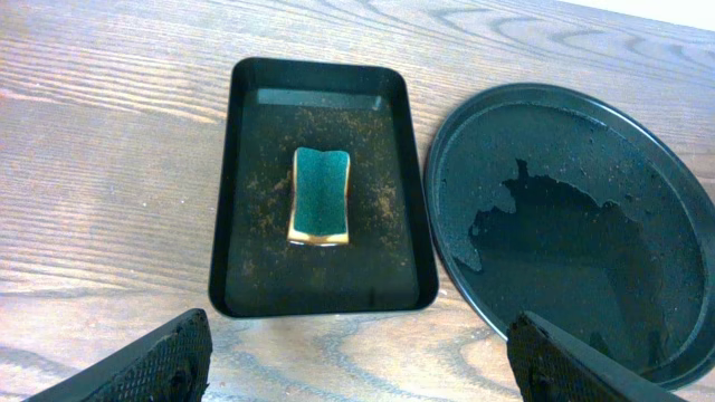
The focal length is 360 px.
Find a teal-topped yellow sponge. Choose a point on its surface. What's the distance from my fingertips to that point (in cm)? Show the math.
Where the fingertips would meet: pixel (356, 329), depth ≈ 9.5 cm
Teal-topped yellow sponge: pixel (321, 168), depth ≈ 34.7 cm
Forward = object depth - fingertip depth = 34.7 - 9.5 = 25.2 cm
Right of the fingertips ≈ -3.6 cm
Down from the fingertips ≈ -6.6 cm
Straight-line distance = √(forward² + right² + down²) = √(25.2² + (-3.6)² + (-6.6)²) = 26.3 cm
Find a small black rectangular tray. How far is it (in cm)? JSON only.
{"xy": [314, 105], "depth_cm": 41.3}
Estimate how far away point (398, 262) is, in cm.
34.7
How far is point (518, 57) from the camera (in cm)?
51.4
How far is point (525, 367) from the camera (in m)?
0.088
